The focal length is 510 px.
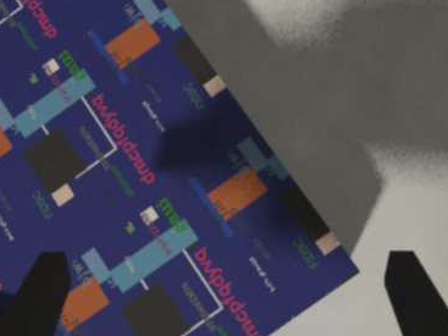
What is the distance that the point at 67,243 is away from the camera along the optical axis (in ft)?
0.517

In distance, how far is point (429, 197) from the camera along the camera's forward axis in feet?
0.588

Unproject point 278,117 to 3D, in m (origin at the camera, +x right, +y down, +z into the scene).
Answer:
(0.020, -0.019, 0.189)

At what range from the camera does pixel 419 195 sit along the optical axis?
0.180 metres

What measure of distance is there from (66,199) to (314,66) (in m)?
0.100

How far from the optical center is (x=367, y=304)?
178 millimetres

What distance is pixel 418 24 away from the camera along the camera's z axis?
0.613 ft

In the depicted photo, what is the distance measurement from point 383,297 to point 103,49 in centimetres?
12.7

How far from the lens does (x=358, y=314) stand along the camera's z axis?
0.178m

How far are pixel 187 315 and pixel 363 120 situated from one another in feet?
0.306

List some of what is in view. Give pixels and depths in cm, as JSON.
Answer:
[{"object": "book", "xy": [101, 179], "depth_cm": 15.9}]

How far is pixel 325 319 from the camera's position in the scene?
0.179 metres

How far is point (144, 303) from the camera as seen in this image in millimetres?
152

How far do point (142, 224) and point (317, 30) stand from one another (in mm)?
98

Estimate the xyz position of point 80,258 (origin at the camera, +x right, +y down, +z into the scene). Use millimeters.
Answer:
(-44, 28, 157)
